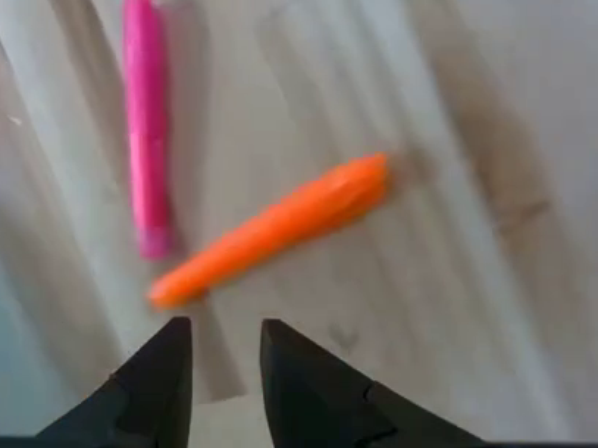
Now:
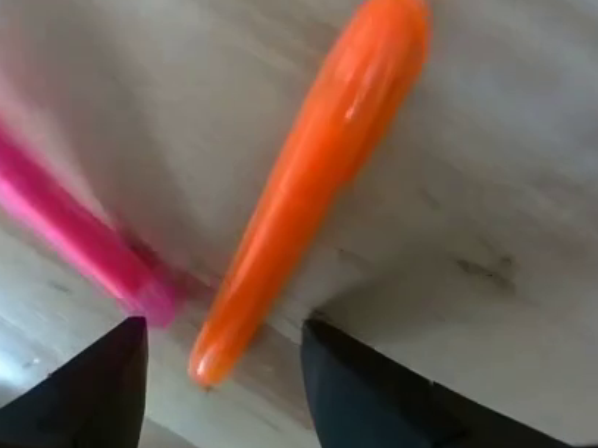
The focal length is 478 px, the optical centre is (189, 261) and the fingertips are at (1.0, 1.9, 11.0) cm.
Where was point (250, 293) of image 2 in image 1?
[211, 266]
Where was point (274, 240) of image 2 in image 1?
[243, 247]
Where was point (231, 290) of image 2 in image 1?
[202, 259]
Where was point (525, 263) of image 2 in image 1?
[364, 346]
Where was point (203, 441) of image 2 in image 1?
[125, 340]
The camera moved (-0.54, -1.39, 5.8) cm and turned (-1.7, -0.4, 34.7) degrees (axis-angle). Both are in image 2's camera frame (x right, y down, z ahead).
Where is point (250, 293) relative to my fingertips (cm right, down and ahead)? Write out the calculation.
Match in image 1: (211, 266)
Lens distortion: small
With the camera's turn undone = (211, 266) rotated by (1.7, 0.4, -34.7) degrees = (209, 238)
Shift in y = 238 - 293 = -55 px
Pixels from centre = 238 - 261 = -23 px
Depth = (focal length · move down - pixels from centre · move ahead) / shift = (478 · (-1.39) - (-23) · 5.8) / (-55) = (-664.42 - (-133.4)) / (-55) = -531.02 / (-55) = 9.7 cm
Right of the camera = (x - centre x) · depth / focal length = (250 - 189) · 9.7 / 478 = 1.2 cm
Down from the camera = (y - centre y) · depth / focal length = (293 - 261) · 9.7 / 478 = 0.6 cm
Offset = (right, down, depth) - fingertips = (1.2, 0.6, 9.7) - (1.0, 1.9, 11.0) = (0.2, -1.3, -1.3) cm
Is that point where the fingertips would close? maybe
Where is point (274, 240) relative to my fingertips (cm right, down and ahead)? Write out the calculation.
Match in image 1: (243, 247)
Lens distortion: small
With the camera's turn undone = (243, 247) rotated by (1.7, 0.4, -34.7) degrees = (225, 204)
Shift in x = 225 - 274 = -49 px
Pixels from centre = 225 - 189 = 36 px
Depth = (focal length · move right - pixels from centre · move ahead) / shift = (478 · (-0.54) - 36 · 5.8) / (-49) = (-258.12 - 208.8) / (-49) = -466.92 / (-49) = 9.5 cm
Right of the camera = (x - centre x) · depth / focal length = (274 - 189) · 9.5 / 478 = 1.7 cm
Down from the camera = (y - centre y) · depth / focal length = (240 - 261) · 9.5 / 478 = -0.4 cm
Offset = (right, down, depth) - fingertips = (1.7, -0.4, 9.5) - (1.0, 1.9, 11.0) = (0.7, -2.3, -1.5) cm
Is that point where the fingertips would close? no
